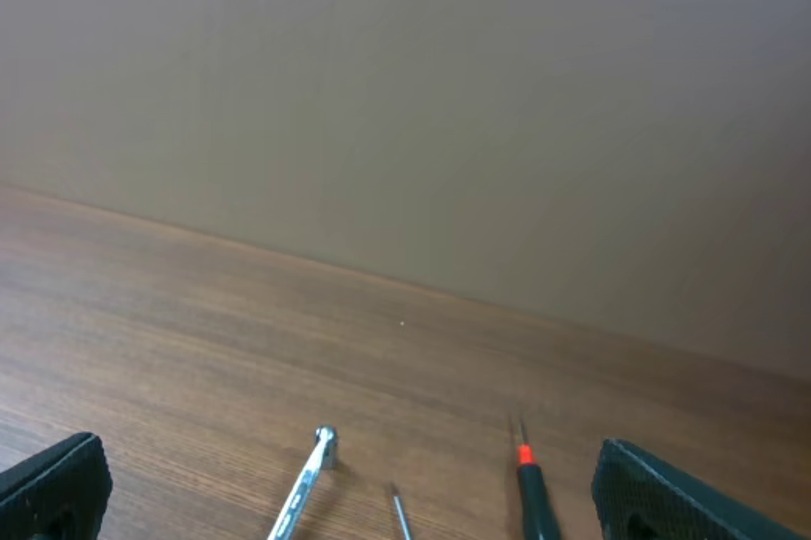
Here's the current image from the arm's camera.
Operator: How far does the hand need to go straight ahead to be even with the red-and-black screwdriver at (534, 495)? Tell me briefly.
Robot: Around 0.172 m forward.
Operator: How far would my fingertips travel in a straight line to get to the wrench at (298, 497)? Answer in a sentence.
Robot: Distance is 0.227 m.
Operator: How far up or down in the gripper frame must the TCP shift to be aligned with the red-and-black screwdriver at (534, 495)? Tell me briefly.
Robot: 0.199 m down.
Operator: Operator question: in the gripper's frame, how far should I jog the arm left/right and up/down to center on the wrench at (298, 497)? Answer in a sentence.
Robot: Shift 0.032 m to the left and 0.171 m down.
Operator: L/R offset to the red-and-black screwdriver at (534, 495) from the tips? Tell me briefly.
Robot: About 0.121 m to the right.
